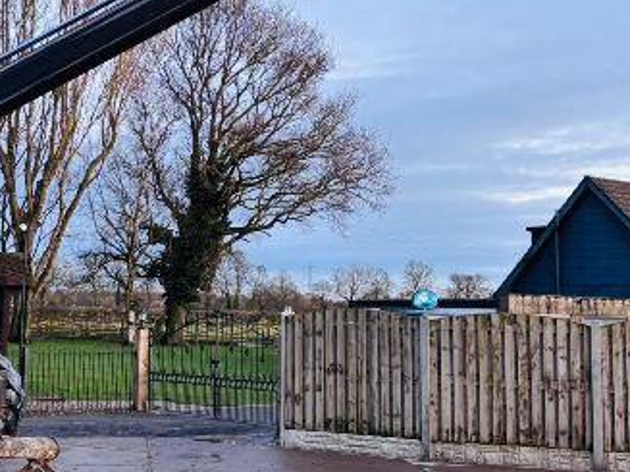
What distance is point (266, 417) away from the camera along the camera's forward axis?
1741cm

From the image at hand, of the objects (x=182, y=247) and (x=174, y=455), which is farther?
(x=182, y=247)

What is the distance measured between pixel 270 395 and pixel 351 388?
3.32 m

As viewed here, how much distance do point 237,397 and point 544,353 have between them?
603 cm

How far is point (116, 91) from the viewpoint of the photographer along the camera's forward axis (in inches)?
1531

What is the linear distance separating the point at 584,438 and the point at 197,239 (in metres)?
29.9

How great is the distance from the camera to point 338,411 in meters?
13.5

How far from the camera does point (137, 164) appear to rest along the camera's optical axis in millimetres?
42778

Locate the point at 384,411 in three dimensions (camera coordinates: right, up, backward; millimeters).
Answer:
(780, -2021, -13222)

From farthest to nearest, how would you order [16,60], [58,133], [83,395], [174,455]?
[58,133] > [83,395] > [174,455] > [16,60]

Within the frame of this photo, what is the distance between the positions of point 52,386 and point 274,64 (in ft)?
75.1

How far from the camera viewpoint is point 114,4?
406 inches

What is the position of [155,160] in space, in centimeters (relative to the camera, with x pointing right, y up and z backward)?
(-624, 293, -4268)

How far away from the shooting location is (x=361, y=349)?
1342cm

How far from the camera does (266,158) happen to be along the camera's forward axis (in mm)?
42550

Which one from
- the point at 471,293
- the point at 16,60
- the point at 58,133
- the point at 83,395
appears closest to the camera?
the point at 16,60

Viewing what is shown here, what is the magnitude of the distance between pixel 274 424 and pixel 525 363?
14.9 feet

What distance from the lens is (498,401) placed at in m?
12.8

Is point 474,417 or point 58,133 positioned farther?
point 58,133

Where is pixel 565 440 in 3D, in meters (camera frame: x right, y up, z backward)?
(2.70, -2.21, -12.64)

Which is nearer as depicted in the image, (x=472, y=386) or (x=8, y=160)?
(x=472, y=386)

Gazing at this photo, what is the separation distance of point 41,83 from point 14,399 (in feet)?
11.6

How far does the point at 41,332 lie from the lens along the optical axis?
35276 mm
